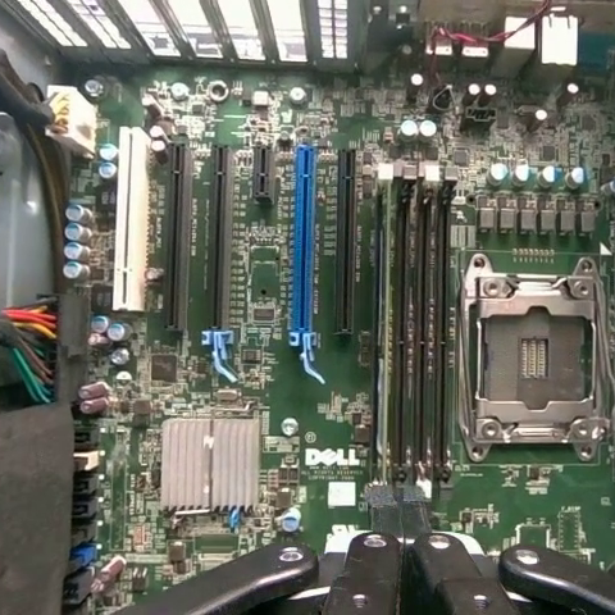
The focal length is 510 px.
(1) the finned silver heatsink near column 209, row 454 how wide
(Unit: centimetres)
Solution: That'd be about 4.5 cm.
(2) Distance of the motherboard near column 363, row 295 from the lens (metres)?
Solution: I'd estimate 0.254 m.
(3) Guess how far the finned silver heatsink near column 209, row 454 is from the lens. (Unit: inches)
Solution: 9.4 in.
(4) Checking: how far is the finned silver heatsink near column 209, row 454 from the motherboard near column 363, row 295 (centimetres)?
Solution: Close to 10.6 cm.
